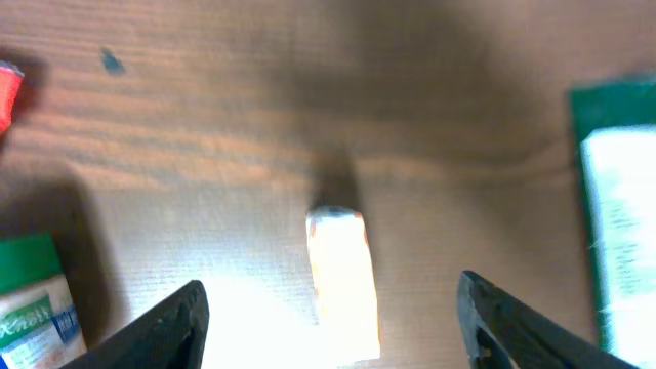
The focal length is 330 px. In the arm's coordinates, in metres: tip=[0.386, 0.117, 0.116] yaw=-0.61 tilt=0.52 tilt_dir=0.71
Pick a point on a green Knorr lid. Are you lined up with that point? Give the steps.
Green Knorr lid: at (28, 252)
Where the gripper would land: (299, 250)
Gap right in the image ≈ -0.138 m
Gap up in the image ≈ 0.005 m
Image right, in the arm's axes = (cos(yaw), sin(yaw)) = (cos(-0.61), sin(-0.61)) = (0.820, -0.573)
Image up, in the arm's axes = (-sin(yaw), cos(yaw)) = (0.573, 0.820)
Move = gap right × image right + gap up × image up = -0.138 × (0.820, -0.573) + 0.005 × (0.573, 0.820) = (-0.110, 0.083) m
Target = tip + move = (0.386, 0.117) + (-0.110, 0.083) = (0.276, 0.200) m
Length of the move = √((-0.110)² + 0.083²) = 0.138 m
Lined up (within 0.02 m)? 0.138 ≥ 0.02, so no
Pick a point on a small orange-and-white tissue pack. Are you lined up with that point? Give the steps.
Small orange-and-white tissue pack: at (338, 245)
Where the gripper would land: (299, 250)
Gap right in the image ≈ 0.017 m
Gap up in the image ≈ 0.009 m
Image right, in the arm's axes = (cos(yaw), sin(yaw)) = (cos(-0.61), sin(-0.61)) = (0.820, -0.573)
Image up, in the arm's axes = (-sin(yaw), cos(yaw)) = (0.573, 0.820)
Move = gap right × image right + gap up × image up = 0.017 × (0.820, -0.573) + 0.009 × (0.573, 0.820) = (0.019, -0.002) m
Target = tip + move = (0.386, 0.117) + (0.019, -0.002) = (0.405, 0.115) m
Length of the move = √(0.019² + (-0.002)²) = 0.019 m
Lined up (within 0.02 m)? 0.019 < 0.02, so yes
